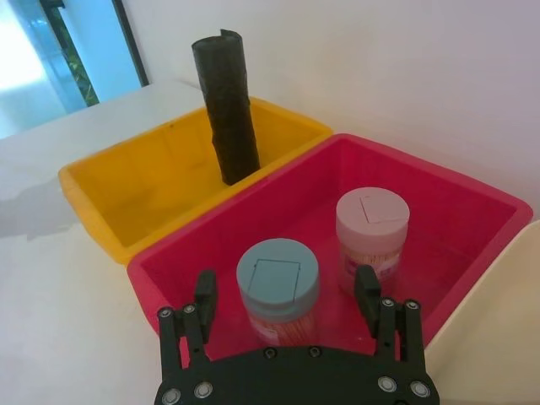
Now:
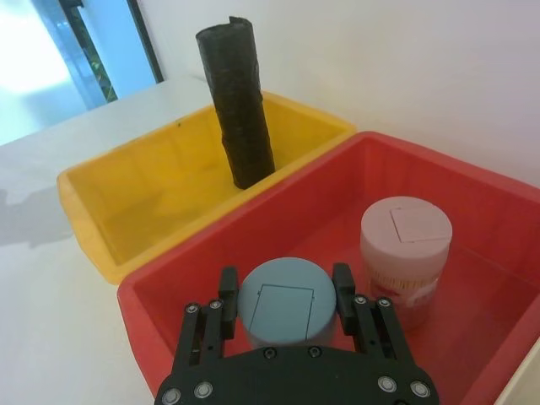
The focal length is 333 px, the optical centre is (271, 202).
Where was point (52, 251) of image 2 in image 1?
[51, 242]
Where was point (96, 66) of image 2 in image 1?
[74, 66]
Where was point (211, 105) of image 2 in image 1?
[202, 109]
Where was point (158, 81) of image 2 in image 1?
[143, 84]
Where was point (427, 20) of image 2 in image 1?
[392, 39]
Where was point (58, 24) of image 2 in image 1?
[33, 22]
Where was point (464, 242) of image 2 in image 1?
[423, 228]
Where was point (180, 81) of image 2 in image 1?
[167, 84]
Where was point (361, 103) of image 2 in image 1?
[337, 108]
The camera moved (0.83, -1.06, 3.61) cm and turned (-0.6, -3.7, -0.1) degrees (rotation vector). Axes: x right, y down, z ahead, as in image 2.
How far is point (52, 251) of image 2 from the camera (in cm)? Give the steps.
Match in image 1: (51, 242)
Lens distortion: small
Corrected for the turn = (51, 242) rotated by (0.6, 3.7, 0.1) degrees = (81, 237)
Disparity in x = 81 - 52 = 29 px
Pixels from centre = 81 - 271 = -190 px
Depth = (focal length * move right - pixels from centre * move ahead) / disparity = (333 * 0.83 - (-190) * 3.61) / 29 = (276.39 - (-685.9)) / 29 = 962.29 / 29 = 33.2 cm
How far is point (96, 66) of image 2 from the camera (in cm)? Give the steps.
Match in image 1: (74, 66)
Lens distortion: small
Corrected for the turn = (74, 66) rotated by (0.6, 3.7, 0.1) degrees = (101, 66)
Disparity in x = 101 - 96 = 5 px, too small to triangulate
Estimated depth ~ 165.1 cm
